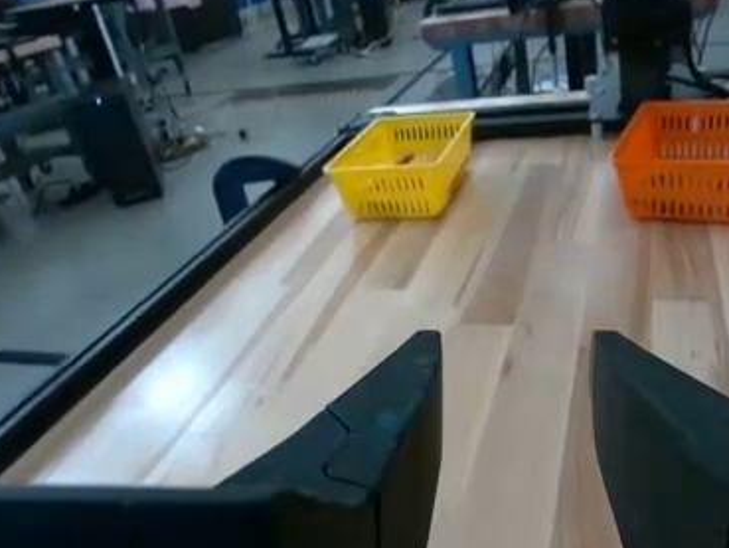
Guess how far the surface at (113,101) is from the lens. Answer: Approx. 3.37m
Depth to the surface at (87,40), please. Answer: Approx. 4.18m
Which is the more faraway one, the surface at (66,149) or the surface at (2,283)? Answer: The surface at (66,149)
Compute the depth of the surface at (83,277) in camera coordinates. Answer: Approx. 2.85m
